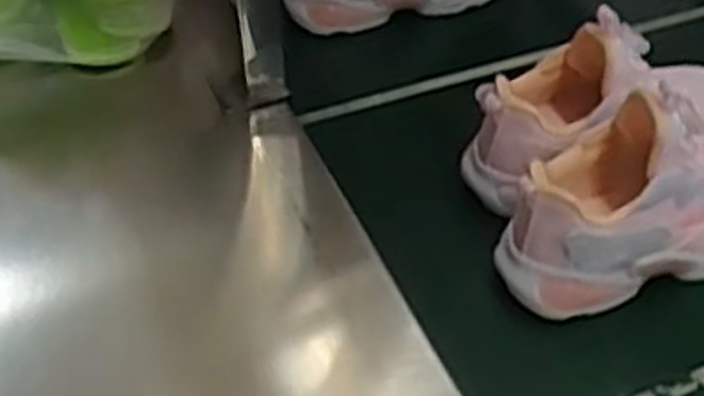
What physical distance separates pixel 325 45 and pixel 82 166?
0.738 feet

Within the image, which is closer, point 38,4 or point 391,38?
point 38,4

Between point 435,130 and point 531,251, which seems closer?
point 531,251

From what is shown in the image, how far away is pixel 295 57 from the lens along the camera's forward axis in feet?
2.93

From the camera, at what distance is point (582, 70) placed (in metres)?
0.71

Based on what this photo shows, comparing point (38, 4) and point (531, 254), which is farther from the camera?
point (38, 4)

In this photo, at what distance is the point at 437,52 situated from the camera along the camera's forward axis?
3.004 ft

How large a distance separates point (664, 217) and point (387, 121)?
0.26m

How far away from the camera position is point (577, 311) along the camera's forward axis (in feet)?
2.05

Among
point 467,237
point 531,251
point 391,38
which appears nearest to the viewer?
point 531,251

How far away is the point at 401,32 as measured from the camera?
88.3 cm

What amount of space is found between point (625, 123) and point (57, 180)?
478mm

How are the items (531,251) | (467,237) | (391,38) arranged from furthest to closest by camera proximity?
(391,38)
(467,237)
(531,251)

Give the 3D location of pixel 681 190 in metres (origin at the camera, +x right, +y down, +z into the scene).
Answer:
(0.200, -0.004, 0.607)

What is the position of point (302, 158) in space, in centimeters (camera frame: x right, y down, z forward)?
(-3.8, -3.1, 79.1)

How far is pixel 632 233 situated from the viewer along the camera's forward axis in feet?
1.97

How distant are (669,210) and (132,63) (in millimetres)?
419

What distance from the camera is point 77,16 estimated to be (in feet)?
2.64

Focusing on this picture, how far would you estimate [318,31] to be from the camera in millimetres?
865

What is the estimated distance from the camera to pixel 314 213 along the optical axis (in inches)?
33.05

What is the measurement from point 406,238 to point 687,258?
0.23 m

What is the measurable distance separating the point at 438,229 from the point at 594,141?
0.576 feet

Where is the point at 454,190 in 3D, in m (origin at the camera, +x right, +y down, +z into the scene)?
(0.078, -0.006, 0.771)
